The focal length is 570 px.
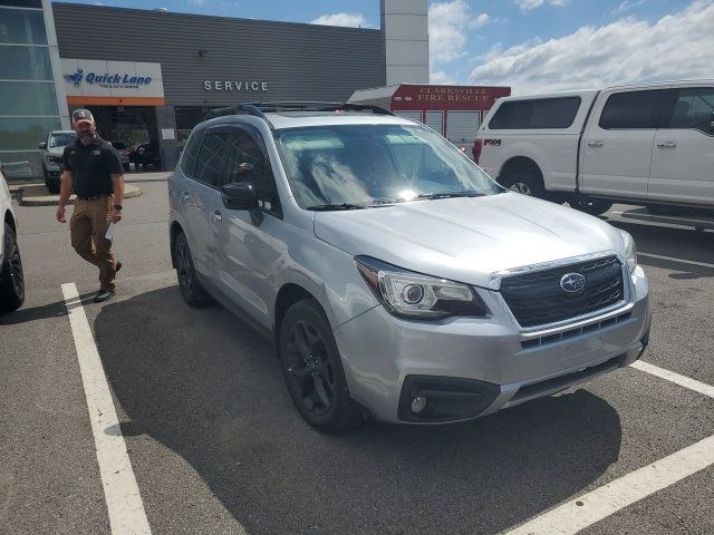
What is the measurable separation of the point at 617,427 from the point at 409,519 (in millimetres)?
1412

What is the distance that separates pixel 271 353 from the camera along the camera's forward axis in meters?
4.41

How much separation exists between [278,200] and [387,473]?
1699 mm

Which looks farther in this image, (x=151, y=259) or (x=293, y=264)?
(x=151, y=259)

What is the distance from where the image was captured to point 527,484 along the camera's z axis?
8.91 ft

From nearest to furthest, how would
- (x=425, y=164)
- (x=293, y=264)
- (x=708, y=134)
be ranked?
(x=293, y=264)
(x=425, y=164)
(x=708, y=134)

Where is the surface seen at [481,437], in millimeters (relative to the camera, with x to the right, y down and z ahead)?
(682, 933, 3119)

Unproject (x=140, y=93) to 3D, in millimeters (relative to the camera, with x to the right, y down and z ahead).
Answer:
(-11263, -9063, 29531)

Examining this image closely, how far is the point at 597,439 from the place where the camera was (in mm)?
3062

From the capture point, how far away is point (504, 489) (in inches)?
105

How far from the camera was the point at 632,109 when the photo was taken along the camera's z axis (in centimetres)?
797

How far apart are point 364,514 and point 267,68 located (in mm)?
32686

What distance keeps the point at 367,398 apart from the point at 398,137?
214 cm

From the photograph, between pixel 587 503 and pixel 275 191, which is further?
pixel 275 191

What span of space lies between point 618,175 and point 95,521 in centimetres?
786

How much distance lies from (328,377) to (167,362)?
5.86 ft

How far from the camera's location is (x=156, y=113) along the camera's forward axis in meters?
30.5

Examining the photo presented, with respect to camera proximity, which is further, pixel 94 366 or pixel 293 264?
pixel 94 366

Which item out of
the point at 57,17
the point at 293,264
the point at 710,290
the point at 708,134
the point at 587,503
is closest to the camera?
the point at 587,503

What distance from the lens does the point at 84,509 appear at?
2650mm

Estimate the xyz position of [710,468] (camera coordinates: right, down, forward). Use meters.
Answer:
(1.72, 0.98, 2.77)

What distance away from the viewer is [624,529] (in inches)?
94.0

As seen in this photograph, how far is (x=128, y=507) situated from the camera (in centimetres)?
266
